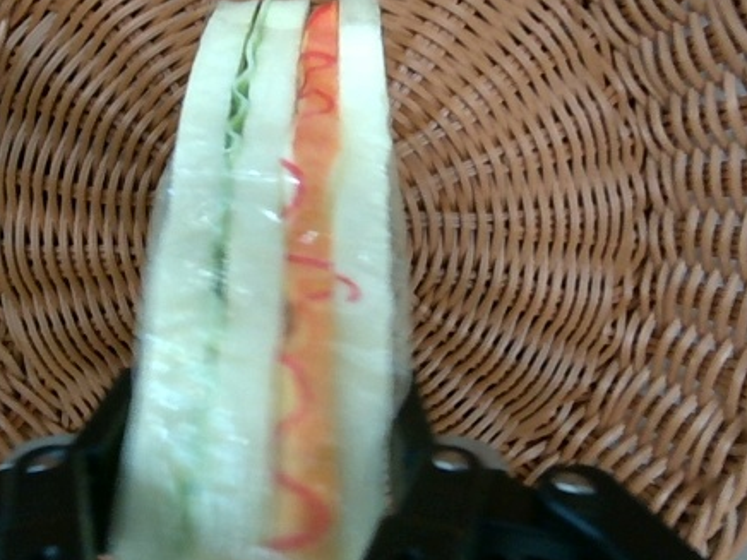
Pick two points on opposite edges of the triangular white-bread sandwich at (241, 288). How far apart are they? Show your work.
True span ≈ 5.5 cm
Endpoints: (146, 276), (404, 311)
Apparent span = √((404 − 146)² + (311 − 276)²) = 260 px
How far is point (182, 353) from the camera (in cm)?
12.7
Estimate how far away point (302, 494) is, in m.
0.12
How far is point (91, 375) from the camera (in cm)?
22.5
